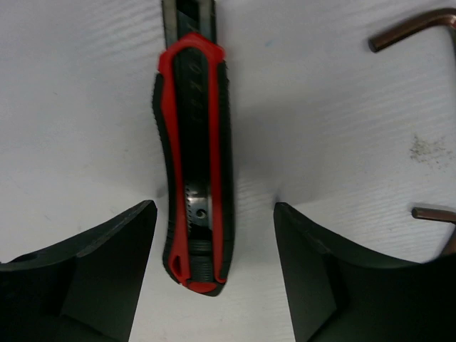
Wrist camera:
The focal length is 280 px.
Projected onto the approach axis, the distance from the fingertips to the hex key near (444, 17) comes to 28 mm.
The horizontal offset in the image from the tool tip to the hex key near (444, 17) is 86 mm to the right.
